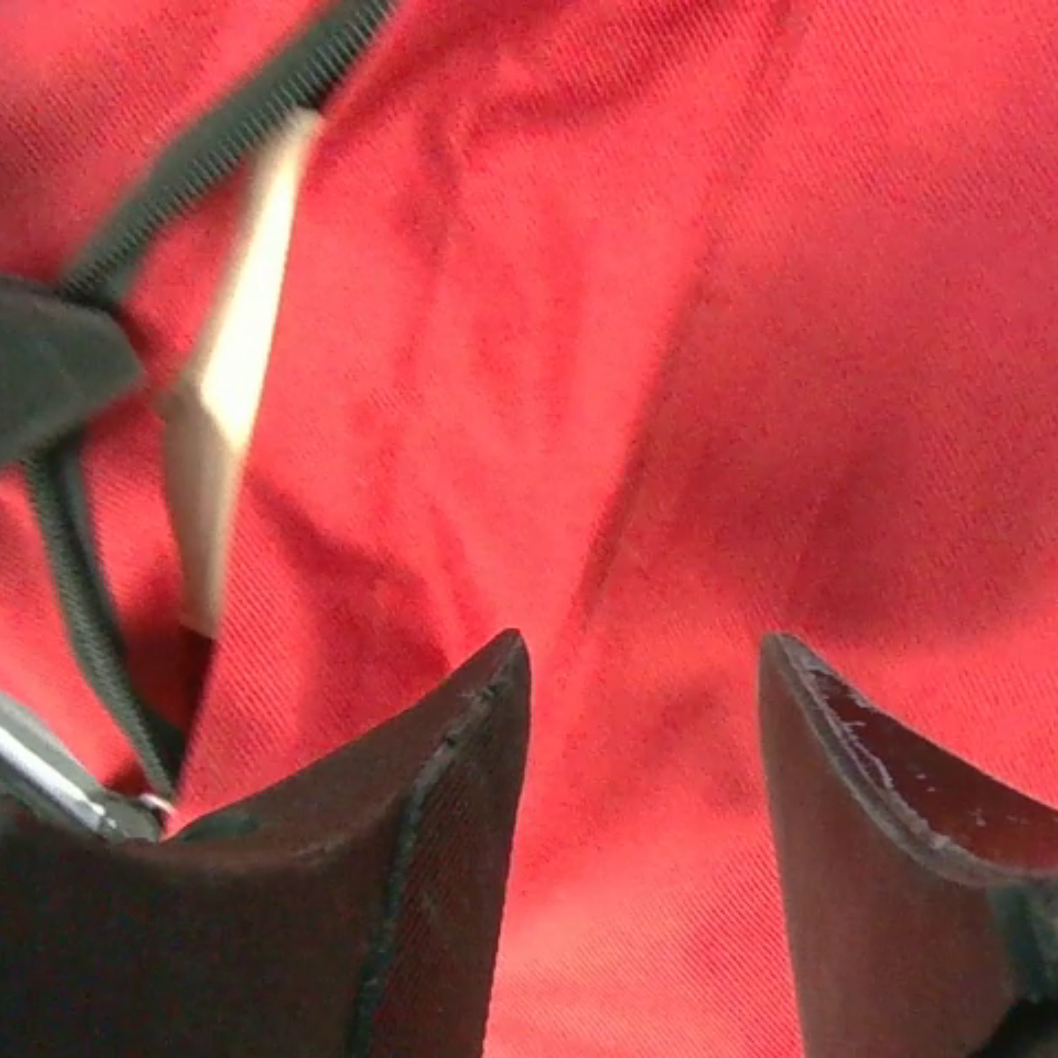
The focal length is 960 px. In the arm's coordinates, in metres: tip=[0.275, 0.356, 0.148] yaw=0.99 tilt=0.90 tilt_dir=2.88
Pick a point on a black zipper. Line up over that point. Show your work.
Black zipper: at (307, 67)
Where the gripper would land: (704, 634)
Offset right in the picture ≈ -0.051 m
Offset up in the picture ≈ 0.094 m
Picture right, in the arm's axes = (cos(yaw), sin(yaw)) = (cos(0.99), sin(0.99)) = (0.549, 0.836)
Picture up, in the arm's axes = (-sin(yaw), cos(yaw)) = (-0.836, 0.549)
Move = offset right * picture right + offset up * picture up = -0.051 * (0.549, 0.836) + 0.094 * (-0.836, 0.549) = (-0.107, 0.009) m
New position = tip + move = (0.275, 0.356) + (-0.107, 0.009) = (0.168, 0.365) m
Distance to move = sqrt((-0.107)^2 + 0.009^2) = 0.107 m
Lined up before the move (within 0.02 m)? 0.107 >= 0.02, so no
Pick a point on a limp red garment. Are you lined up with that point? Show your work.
Limp red garment: at (981, 340)
Where the gripper would land: (704, 634)
Offset right in the picture ≈ 0.049 m
Offset up in the picture ≈ 0.050 m
Picture right, in the arm's axes = (cos(yaw), sin(yaw)) = (cos(0.99), sin(0.99)) = (0.549, 0.836)
Picture up, in the arm's axes = (-sin(yaw), cos(yaw)) = (-0.836, 0.549)
Move = offset right * picture right + offset up * picture up = 0.049 * (0.549, 0.836) + 0.050 * (-0.836, 0.549) = (-0.015, 0.068) m
New position = tip + move = (0.275, 0.356) + (-0.015, 0.068) = (0.260, 0.424) m
Distance to move = sqrt((-0.015)^2 + 0.068^2) = 0.070 m
Lined up (within 0.02 m)? 0.070 >= 0.02, so no
